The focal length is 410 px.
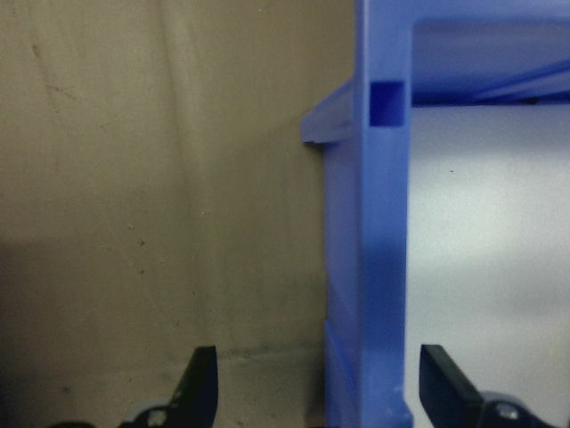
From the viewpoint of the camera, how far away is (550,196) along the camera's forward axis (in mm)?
225

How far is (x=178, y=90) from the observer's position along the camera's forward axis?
0.222m

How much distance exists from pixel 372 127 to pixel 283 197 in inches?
5.49

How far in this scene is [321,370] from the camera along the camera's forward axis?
0.829 ft

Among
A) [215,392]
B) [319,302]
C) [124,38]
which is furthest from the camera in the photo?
[319,302]

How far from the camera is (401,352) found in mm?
108

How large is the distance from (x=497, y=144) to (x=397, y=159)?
0.148 metres

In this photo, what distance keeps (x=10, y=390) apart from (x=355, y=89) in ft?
0.869

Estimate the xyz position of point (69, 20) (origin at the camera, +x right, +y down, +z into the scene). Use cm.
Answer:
(-11.4, -10.0, 21.3)

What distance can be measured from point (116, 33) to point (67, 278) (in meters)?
0.137

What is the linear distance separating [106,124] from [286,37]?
10.8 cm

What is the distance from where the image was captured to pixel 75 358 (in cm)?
24.1

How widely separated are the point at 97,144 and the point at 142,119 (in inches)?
1.10

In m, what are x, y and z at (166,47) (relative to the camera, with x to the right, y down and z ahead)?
(-0.065, -0.088, 0.219)

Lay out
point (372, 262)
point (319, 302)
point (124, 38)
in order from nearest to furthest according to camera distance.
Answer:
point (372, 262) → point (124, 38) → point (319, 302)

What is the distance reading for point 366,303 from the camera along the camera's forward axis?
0.105 m

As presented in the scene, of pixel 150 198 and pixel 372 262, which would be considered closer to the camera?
pixel 372 262

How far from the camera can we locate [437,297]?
0.759 feet

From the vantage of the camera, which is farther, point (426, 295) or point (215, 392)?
point (426, 295)

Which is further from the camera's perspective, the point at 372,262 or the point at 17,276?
the point at 17,276

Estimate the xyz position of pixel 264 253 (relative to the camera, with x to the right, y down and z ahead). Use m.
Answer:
(-0.014, 0.023, 0.239)

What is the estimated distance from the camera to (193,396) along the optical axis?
0.117 m

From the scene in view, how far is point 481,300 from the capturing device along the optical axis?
0.765 feet
